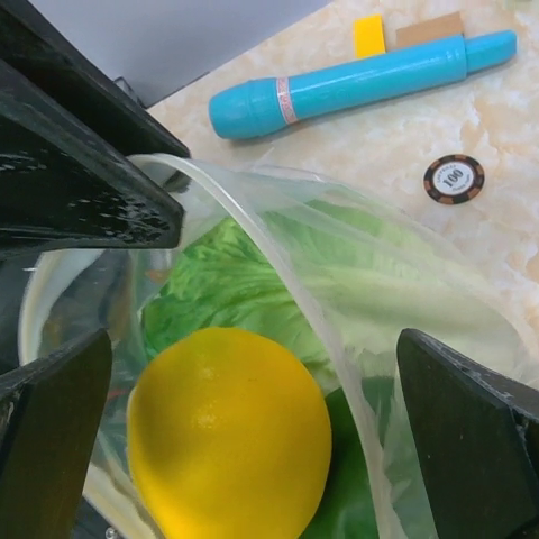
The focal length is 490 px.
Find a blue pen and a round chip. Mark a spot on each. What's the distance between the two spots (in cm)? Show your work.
Blue pen: at (265, 103), depth ~ 38.4 cm
Round chip: at (454, 180), depth ~ 33.5 cm
Offset across the image ~ 14.8 cm
Depth offset = 38.4 - 33.5 = 4.9 cm
Straight-line distance = sqrt(offset across the image**2 + depth offset**2) = sqrt(14.8**2 + 4.9**2) = 15.6 cm
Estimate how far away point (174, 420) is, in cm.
13.2
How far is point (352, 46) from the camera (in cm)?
42.5
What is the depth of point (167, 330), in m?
0.16
